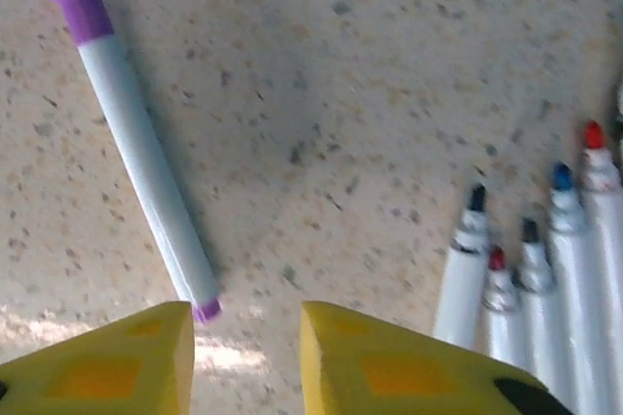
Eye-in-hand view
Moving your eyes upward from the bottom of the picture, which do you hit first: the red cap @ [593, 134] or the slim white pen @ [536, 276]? The slim white pen.
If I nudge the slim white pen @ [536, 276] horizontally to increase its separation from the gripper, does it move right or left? Right.
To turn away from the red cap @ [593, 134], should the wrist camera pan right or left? Left.
